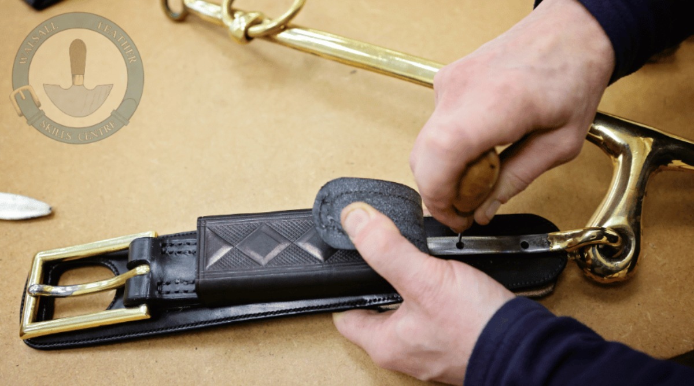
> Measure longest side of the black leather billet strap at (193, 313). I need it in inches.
13.0 inches
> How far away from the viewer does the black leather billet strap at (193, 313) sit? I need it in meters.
0.420 meters
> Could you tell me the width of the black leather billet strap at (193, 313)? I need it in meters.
0.063 meters
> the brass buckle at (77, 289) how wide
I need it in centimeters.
5.3 centimeters
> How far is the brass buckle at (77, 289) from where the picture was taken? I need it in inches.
16.2 inches
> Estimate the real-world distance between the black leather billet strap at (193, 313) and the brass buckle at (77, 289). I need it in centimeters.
7.1 centimeters
